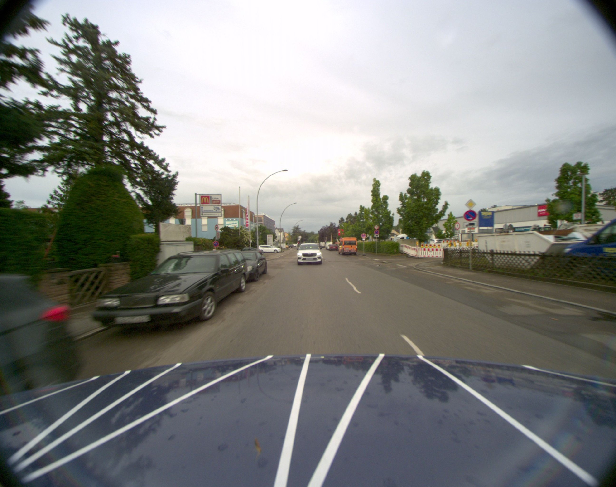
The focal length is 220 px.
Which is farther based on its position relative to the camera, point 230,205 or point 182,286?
point 230,205

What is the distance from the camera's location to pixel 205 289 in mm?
4625

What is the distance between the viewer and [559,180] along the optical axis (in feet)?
79.4

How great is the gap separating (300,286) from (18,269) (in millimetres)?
7007

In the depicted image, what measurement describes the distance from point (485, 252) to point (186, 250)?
15.2 metres

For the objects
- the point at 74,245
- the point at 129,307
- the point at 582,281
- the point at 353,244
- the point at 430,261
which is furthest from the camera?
the point at 353,244

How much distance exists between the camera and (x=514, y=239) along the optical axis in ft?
33.5

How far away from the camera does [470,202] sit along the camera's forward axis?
11392mm

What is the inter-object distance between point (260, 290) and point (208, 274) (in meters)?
2.28

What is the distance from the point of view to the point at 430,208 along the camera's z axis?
886 inches

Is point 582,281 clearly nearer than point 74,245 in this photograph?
No

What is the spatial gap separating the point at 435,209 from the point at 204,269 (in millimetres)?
23517

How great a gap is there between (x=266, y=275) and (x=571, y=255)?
12.5 meters

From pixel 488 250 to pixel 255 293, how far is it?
41.1 feet

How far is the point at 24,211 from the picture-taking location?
23.4 metres

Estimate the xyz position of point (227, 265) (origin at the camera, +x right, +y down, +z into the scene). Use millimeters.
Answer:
(-2348, 568, 6226)

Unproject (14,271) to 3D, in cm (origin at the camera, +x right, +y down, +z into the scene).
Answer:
(-587, 50, 430)

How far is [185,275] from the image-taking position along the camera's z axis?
6.13m

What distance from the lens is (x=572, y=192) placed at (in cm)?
2284

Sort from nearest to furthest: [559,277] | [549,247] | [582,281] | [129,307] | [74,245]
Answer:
[129,307] < [74,245] < [582,281] < [559,277] < [549,247]

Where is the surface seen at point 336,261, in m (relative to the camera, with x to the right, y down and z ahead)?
(2.52, 1.41, 19.78)

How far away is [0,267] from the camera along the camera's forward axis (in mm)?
4084

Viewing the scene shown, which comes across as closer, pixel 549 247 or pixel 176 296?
pixel 176 296
